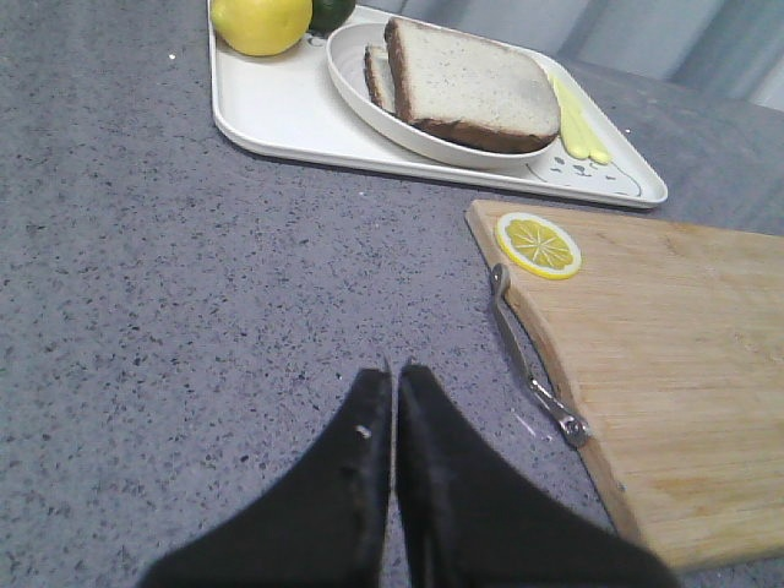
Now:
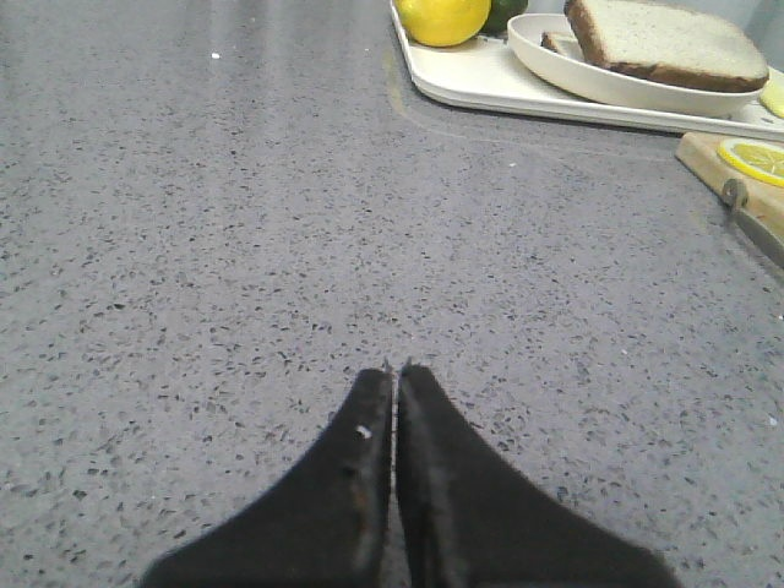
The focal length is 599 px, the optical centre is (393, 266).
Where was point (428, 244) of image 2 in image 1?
[194, 373]
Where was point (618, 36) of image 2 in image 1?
[428, 82]
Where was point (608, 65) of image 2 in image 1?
[412, 121]
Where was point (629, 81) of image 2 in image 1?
[430, 140]
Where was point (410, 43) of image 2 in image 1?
[224, 52]
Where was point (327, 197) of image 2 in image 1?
[90, 313]
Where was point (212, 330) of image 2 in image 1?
out of view
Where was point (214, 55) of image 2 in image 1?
out of view
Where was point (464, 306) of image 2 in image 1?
[218, 460]
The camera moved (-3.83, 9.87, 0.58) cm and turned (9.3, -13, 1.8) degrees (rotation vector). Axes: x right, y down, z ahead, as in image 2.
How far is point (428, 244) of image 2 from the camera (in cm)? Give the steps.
Match in image 1: (194, 373)
Lens distortion: small
Corrected for the turn = (194, 373) rotated by (-9.3, 13, -1.8) degrees = (337, 474)
Disparity in y = 474 - 244 = 230 px
Pixels from centre = 474 - 266 = 208 px
Depth = (focal length * move down - pixels from centre * move ahead) / disparity = (599 * 9.87 - 208 * 0.58) / 230 = (5912.13 - 120.64) / 230 = 5791.49 / 230 = 25.2 cm
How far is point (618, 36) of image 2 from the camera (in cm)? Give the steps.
Match in image 1: (428, 82)
Lens distortion: small
Corrected for the turn = (428, 82) rotated by (-9.3, 13, -1.8) degrees = (561, 176)
Disparity in y = 176 - 36 = 140 px
Pixels from centre = 176 - 266 = -90 px
Depth = (focal length * move down - pixels from centre * move ahead) / disparity = (599 * 9.87 - (-90) * 0.58) / 140 = (5912.13 - (-52.2)) / 140 = 5964.33 / 140 = 42.6 cm
